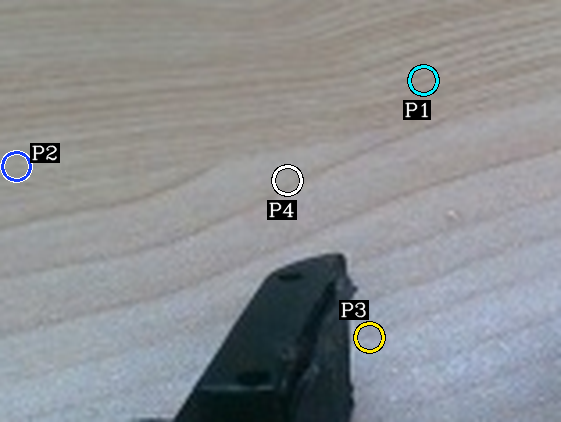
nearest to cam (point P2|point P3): point P3
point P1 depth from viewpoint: 14.3 cm
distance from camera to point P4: 13.1 cm
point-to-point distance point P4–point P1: 3.4 cm
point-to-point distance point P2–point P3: 6.4 cm
